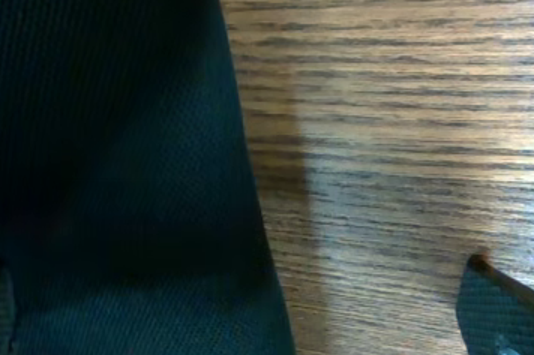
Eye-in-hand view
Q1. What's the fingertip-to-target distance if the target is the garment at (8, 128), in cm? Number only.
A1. 5.3

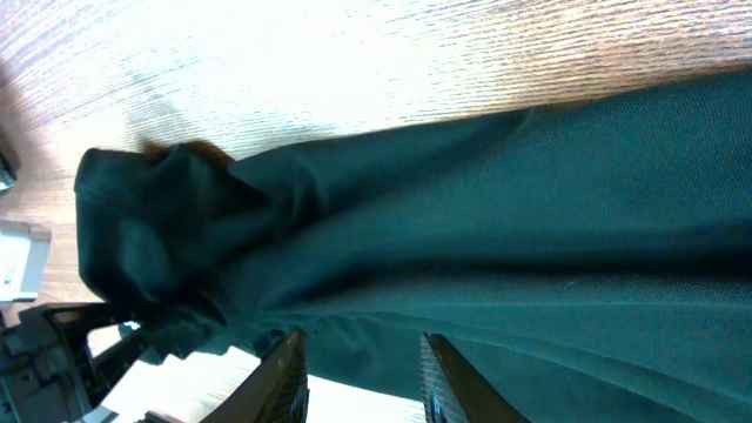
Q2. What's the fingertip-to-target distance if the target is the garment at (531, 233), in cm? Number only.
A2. 10.8

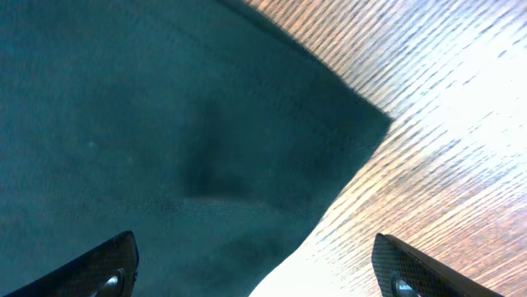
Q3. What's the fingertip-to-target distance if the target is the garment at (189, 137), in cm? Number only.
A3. 5.2

